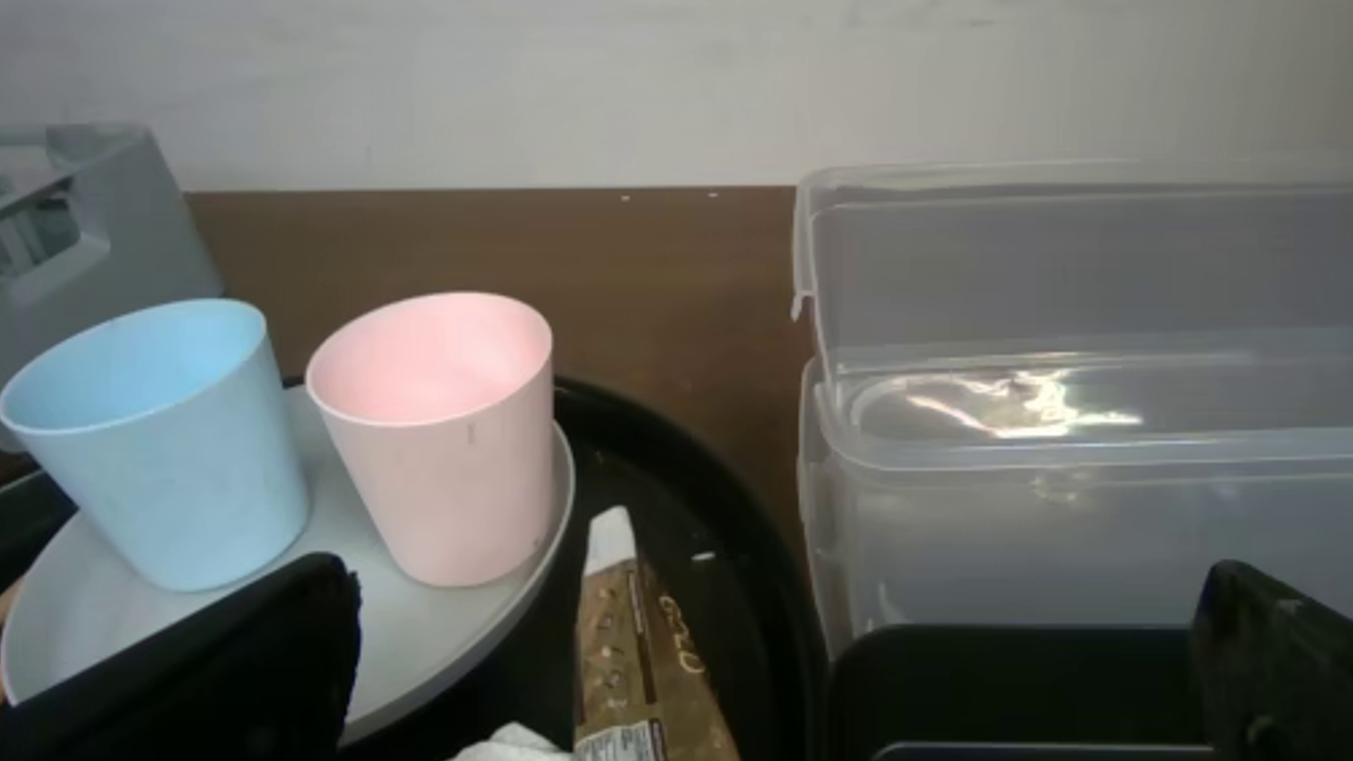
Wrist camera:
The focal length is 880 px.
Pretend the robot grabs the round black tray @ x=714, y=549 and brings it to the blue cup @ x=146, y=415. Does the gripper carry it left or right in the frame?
Left
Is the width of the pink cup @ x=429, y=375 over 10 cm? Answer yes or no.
No
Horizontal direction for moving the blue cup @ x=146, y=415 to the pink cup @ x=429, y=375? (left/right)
Right
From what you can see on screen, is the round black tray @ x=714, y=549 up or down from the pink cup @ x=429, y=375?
Down
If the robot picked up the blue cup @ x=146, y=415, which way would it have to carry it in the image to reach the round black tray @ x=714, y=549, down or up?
Down
